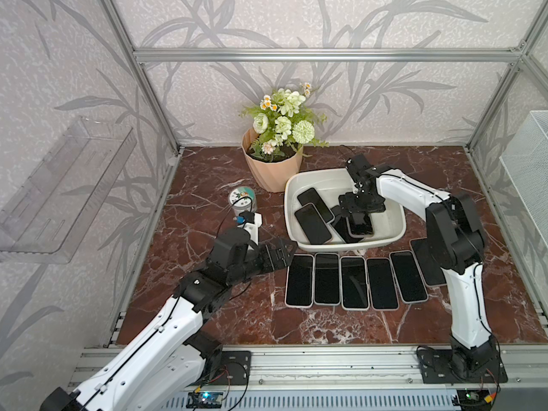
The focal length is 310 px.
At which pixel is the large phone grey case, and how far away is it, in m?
(406, 272), 0.896 m
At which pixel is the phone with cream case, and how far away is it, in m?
(352, 266), 0.929 m
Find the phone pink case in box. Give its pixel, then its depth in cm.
(378, 272), 89.6 cm
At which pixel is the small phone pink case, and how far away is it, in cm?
(365, 232), 94.9 cm
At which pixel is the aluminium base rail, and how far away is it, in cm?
(238, 373), 73.7 cm
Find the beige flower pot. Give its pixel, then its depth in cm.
(278, 176), 98.8 cm
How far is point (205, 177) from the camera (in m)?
1.13
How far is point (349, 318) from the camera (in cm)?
82.6
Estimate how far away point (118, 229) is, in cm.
92.1
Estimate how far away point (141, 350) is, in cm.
46.6
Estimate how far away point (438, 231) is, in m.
0.56
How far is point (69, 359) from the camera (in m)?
0.73
